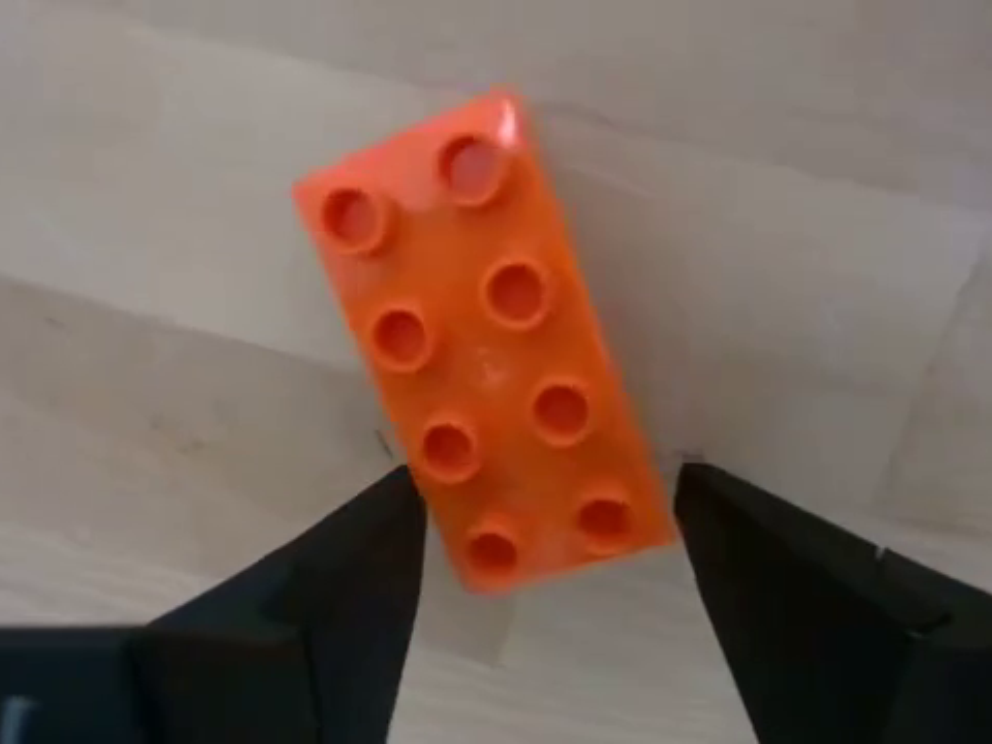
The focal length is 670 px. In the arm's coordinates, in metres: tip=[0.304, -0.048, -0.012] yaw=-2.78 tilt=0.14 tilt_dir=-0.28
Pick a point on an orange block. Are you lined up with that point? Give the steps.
Orange block: at (480, 342)
Going straight down, the gripper lands at: (558, 487)
Gap right in the picture ≈ -0.010 m
Gap up in the picture ≈ 0.027 m
Picture right, in the arm's axes = (cos(yaw), sin(yaw)) = (cos(-2.78), sin(-2.78)) = (-0.935, -0.354)
Picture up, in the arm's axes = (-sin(yaw), cos(yaw)) = (0.354, -0.935)
Move = gap right × picture right + gap up × picture up = -0.010 × (-0.935, -0.354) + 0.027 × (0.354, -0.935) = (0.019, -0.022) m
Goal = tip + move = (0.304, -0.048) + (0.019, -0.022) = (0.323, -0.070) m
Length of the move = √(0.019² + (-0.022)²) = 0.029 m
Lined up (within 0.02 m)? 0.029 ≥ 0.02, so no
